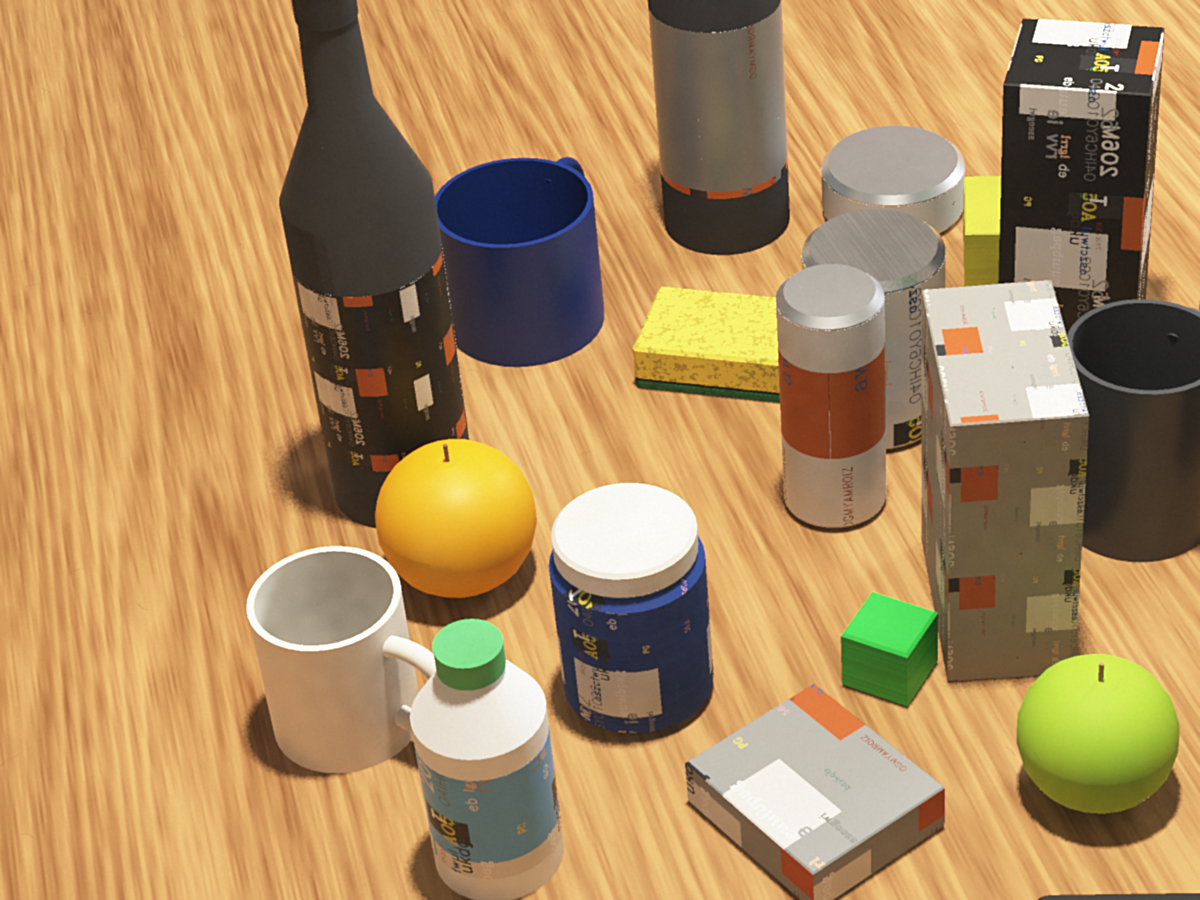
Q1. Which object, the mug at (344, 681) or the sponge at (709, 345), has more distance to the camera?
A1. That would be the sponge.

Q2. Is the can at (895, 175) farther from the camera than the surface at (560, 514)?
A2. yes

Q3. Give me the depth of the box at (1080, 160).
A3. 4.2 ft from the camera.

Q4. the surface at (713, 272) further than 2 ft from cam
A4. yes

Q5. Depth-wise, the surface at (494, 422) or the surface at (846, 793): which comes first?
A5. The closer one is the surface at (846, 793).

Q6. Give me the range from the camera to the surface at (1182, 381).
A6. I'd estimate 4.2 ft.

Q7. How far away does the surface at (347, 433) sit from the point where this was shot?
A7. 4.2 ft.

